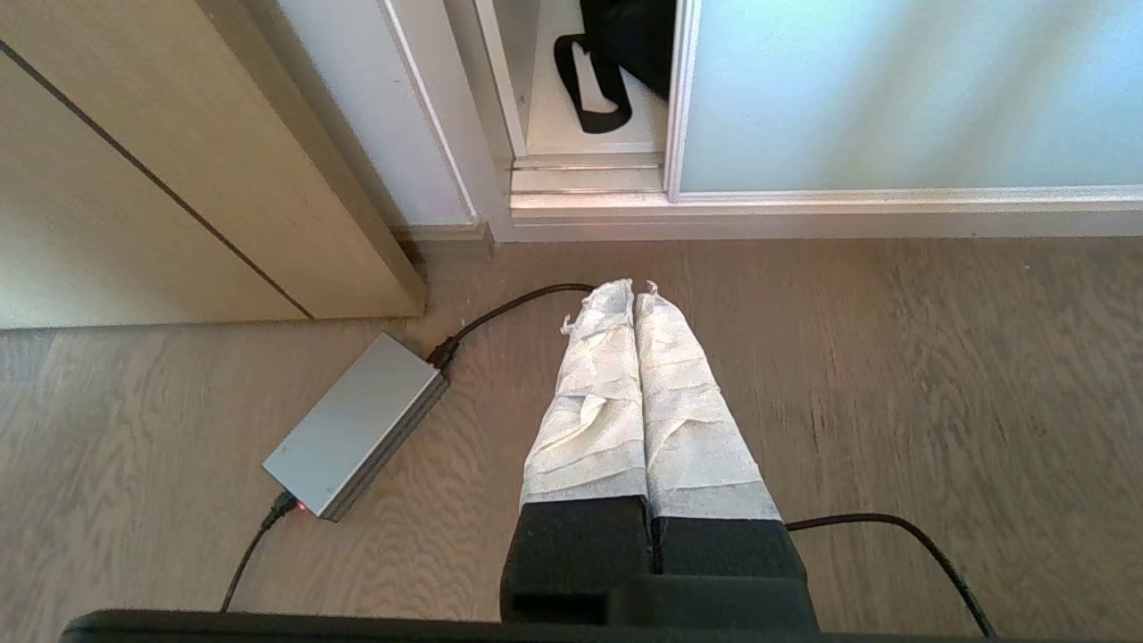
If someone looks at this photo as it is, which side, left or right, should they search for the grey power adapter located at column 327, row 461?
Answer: left
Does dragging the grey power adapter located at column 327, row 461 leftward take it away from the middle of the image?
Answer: yes
